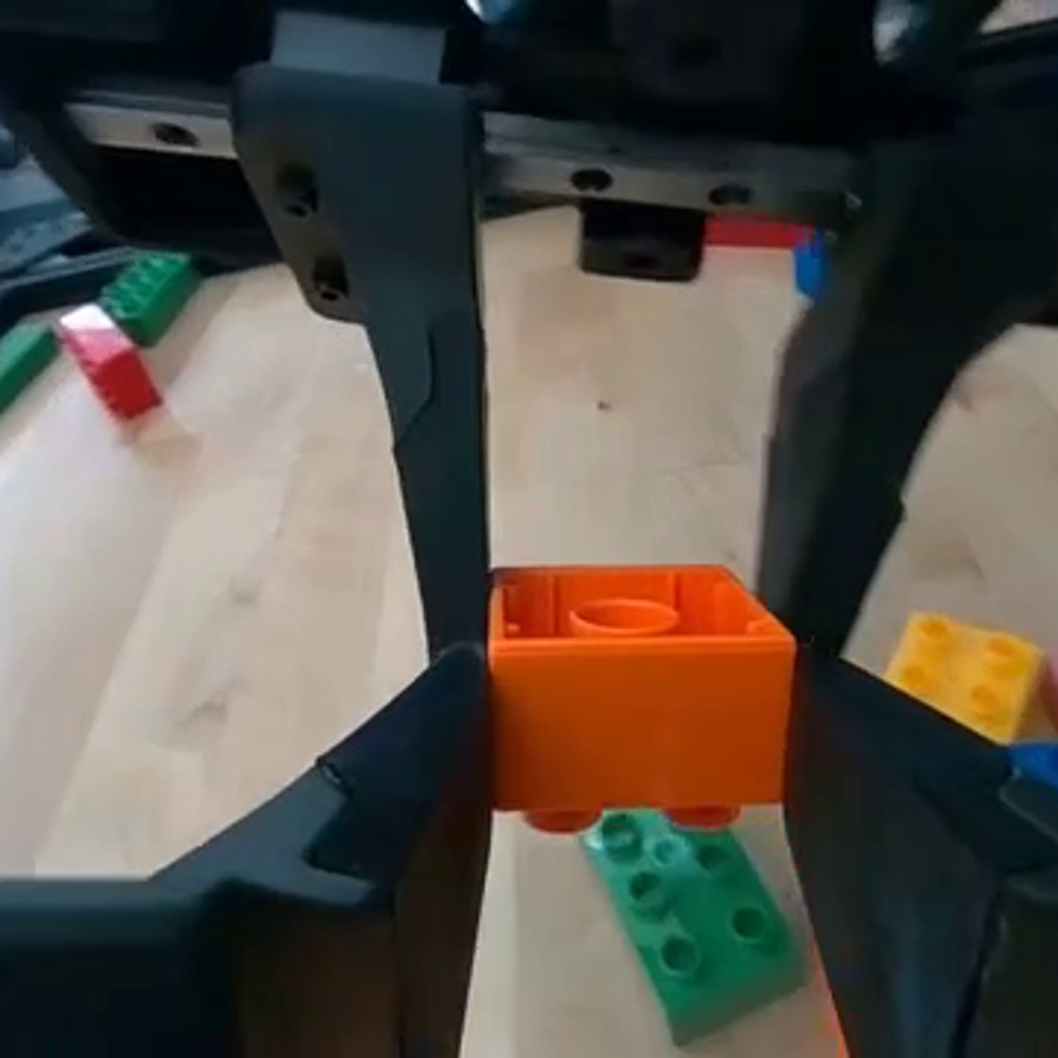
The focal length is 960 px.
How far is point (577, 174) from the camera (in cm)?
13.7
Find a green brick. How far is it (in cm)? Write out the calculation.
Pixel: (689, 912)
Edge pixels: (629, 936), (759, 876)
Span in pixels = sqrt((759 - 629)**2 + (936 - 876)**2) = 143 px
True span ~ 3.1 cm
Distance from the camera = focal length * true span / span in pixels = 960 * 3.1 / 143 = 20.8 cm
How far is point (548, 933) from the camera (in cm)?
22.8
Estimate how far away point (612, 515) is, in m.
0.330
